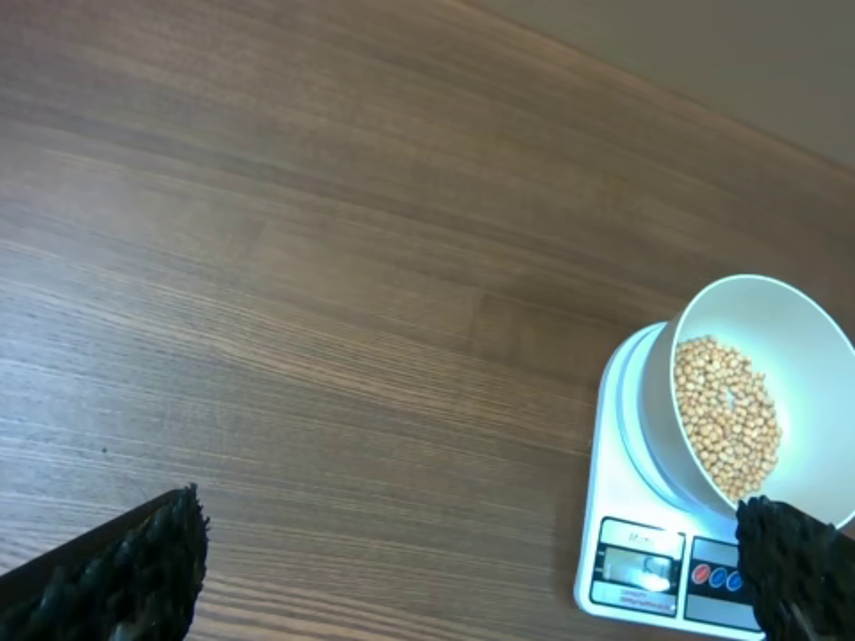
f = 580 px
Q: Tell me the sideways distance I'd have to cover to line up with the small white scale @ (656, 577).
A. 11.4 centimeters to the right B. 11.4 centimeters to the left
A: A
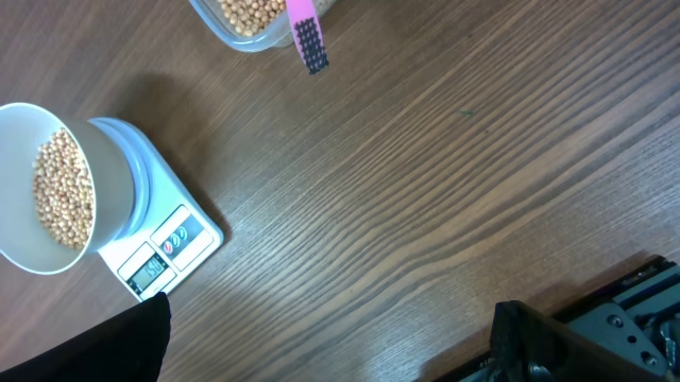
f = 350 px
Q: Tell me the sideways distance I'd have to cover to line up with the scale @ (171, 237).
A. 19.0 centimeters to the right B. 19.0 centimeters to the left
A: B
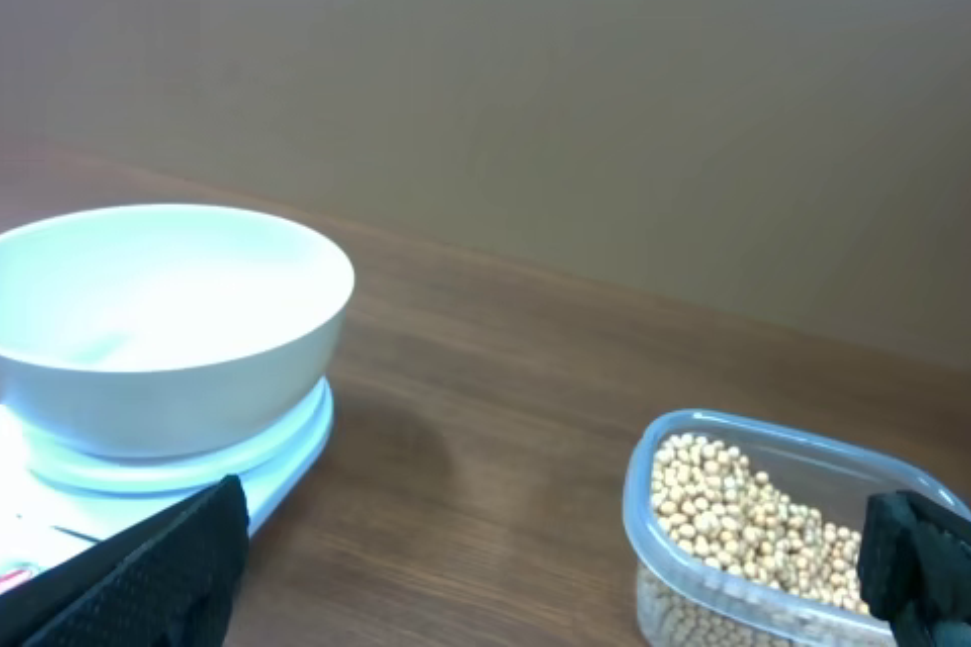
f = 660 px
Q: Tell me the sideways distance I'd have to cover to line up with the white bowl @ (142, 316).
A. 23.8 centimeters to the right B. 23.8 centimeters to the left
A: B
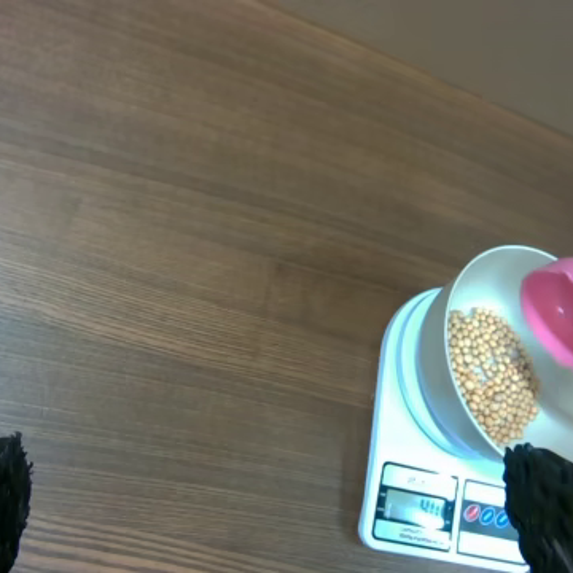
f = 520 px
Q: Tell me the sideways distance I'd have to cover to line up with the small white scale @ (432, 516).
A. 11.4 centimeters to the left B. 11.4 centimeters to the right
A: B
